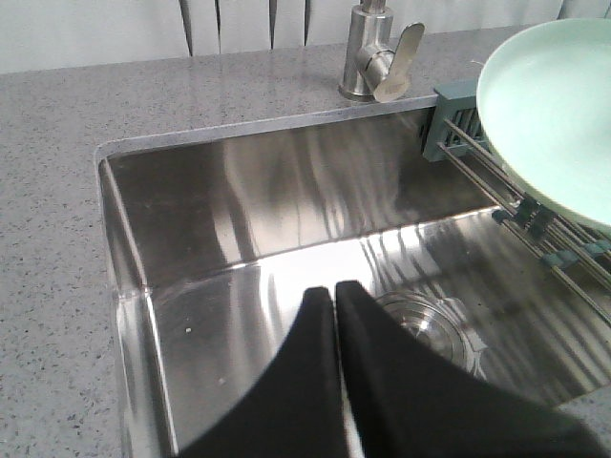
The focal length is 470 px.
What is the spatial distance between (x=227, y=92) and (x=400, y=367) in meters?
0.46

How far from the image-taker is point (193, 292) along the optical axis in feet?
1.82

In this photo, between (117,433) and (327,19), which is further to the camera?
(327,19)

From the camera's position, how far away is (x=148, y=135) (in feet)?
1.40

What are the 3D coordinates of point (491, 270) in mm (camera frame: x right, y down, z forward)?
(246, 79, 601)

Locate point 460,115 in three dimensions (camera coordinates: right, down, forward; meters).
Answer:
(0.193, -0.109, 0.559)

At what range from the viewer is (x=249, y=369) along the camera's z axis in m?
0.50

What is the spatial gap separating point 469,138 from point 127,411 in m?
0.44

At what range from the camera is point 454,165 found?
61.4 centimetres

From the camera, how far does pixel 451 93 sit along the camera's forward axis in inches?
21.29

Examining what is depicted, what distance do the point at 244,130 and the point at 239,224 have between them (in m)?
0.14

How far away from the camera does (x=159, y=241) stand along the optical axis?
1.757 ft

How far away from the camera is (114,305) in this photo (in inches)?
11.73

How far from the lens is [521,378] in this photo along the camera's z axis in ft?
1.72

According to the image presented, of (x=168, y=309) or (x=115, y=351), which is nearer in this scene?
(x=115, y=351)

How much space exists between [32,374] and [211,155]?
26.4 centimetres

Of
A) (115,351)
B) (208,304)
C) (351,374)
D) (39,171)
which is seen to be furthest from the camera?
(208,304)

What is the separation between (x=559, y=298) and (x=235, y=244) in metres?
0.41

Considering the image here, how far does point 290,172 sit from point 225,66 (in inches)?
5.63

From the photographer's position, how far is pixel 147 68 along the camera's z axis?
1.720ft

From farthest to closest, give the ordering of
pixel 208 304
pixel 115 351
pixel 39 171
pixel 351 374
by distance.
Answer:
1. pixel 208 304
2. pixel 39 171
3. pixel 115 351
4. pixel 351 374

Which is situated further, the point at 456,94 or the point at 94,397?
the point at 456,94

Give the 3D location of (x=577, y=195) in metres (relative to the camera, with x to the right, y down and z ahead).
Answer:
(0.189, -0.009, 0.321)
